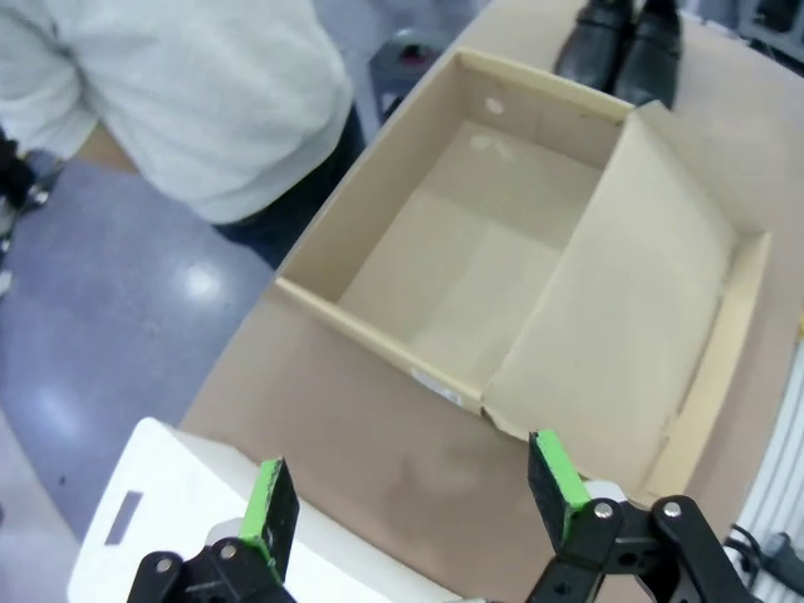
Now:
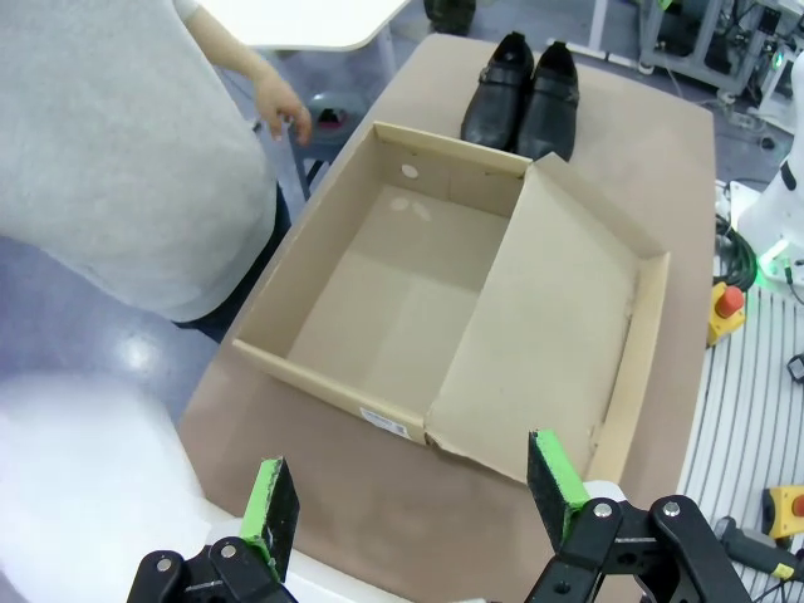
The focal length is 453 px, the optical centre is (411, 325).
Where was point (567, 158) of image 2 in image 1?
[670, 110]
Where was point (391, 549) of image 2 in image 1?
[428, 524]
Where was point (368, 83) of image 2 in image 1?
[456, 25]
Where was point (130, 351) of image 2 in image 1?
[188, 281]
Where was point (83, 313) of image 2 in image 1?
[146, 239]
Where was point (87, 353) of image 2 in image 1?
[147, 279]
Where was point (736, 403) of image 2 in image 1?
out of view
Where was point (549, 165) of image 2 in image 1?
[652, 114]
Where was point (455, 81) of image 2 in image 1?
[547, 19]
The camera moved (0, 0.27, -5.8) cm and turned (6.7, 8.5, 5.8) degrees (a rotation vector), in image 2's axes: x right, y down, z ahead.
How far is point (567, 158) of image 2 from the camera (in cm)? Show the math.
Match in image 1: (670, 110)
Lens distortion: too large to triangulate
Depth by eye ≈ 57.1 cm
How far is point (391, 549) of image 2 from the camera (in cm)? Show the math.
Match in image 1: (428, 524)
Lens distortion: too large to triangulate
Depth by eye ≈ 45.0 cm
